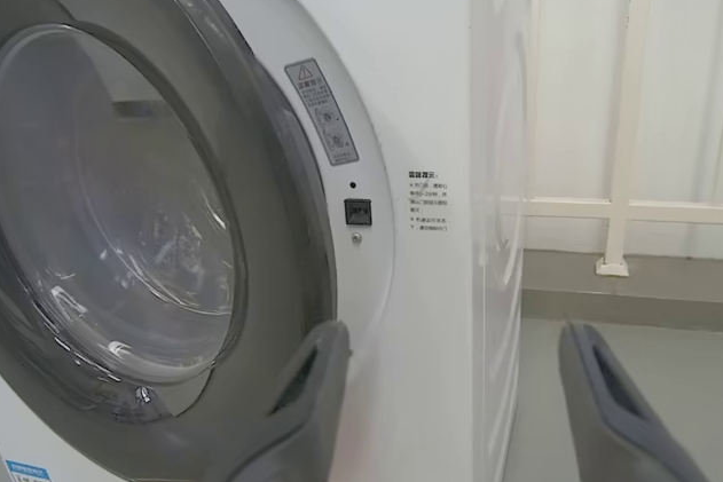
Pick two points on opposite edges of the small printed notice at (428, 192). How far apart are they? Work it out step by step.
Real size ≈ 4.5 cm
Edge pixels: (428, 171), (428, 230)
Size in pixels = 230 - 171 = 59 px
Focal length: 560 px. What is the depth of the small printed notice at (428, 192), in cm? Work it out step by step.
Depth = focal length · real size / size in pixels = 560 · 4.5 / 59 = 42.7 cm
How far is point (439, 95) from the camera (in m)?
0.397
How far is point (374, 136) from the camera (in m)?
0.436
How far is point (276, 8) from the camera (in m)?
0.415
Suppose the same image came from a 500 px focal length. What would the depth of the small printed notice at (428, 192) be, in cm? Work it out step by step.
Depth = focal length · real size / size in pixels = 500 · 4.5 / 59 = 38.1 cm
